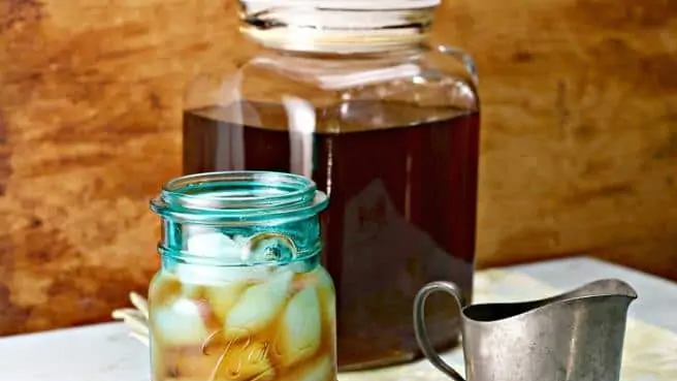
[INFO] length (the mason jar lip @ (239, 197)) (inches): 3.1
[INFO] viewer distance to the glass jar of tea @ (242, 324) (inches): 32.8
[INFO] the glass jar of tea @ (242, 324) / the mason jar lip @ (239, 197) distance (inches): 2.3
